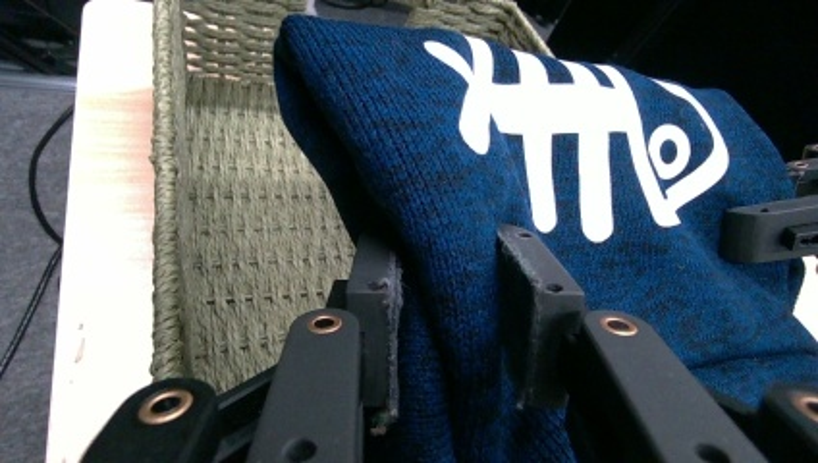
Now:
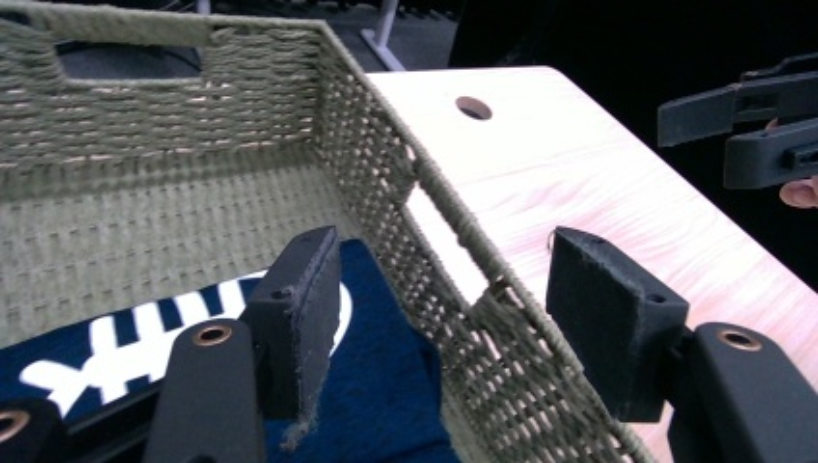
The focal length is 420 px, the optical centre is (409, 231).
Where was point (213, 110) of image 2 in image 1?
hidden
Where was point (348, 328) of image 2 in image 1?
hidden
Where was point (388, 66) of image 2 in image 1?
hidden
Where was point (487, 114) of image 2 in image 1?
hidden
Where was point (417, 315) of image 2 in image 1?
hidden
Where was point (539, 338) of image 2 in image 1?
hidden
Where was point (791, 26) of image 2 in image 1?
out of view
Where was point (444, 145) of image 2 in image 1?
hidden
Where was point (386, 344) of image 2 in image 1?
hidden
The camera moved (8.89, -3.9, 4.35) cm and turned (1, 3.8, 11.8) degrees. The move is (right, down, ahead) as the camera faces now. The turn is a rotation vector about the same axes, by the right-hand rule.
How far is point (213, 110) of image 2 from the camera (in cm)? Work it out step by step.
In image 1: hidden, so can't triangulate
Estimated depth ≈ 32.3 cm
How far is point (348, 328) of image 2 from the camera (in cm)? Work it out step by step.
In image 1: hidden, so can't triangulate
Estimated depth ≈ 23.8 cm
